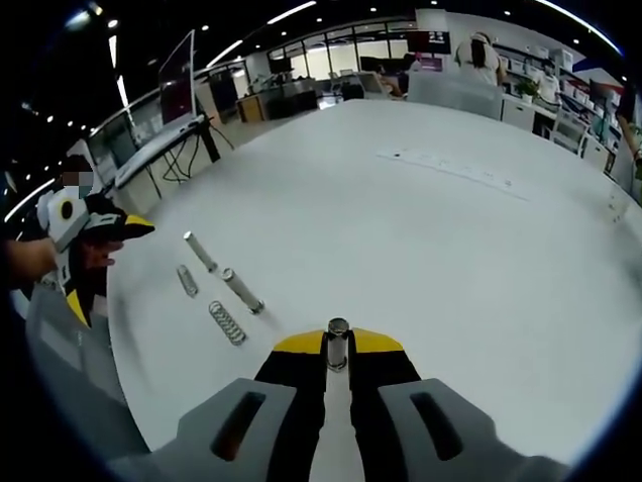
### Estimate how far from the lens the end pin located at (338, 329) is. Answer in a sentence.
The end pin located at (338, 329) lies at roughly 11.7 centimeters from the camera.

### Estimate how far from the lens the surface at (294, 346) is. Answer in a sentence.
The surface at (294, 346) lies at roughly 8.9 centimeters from the camera.

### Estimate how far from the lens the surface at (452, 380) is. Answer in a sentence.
The surface at (452, 380) lies at roughly 11.2 centimeters from the camera.

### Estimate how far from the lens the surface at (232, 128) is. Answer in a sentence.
The surface at (232, 128) lies at roughly 424.2 centimeters from the camera.

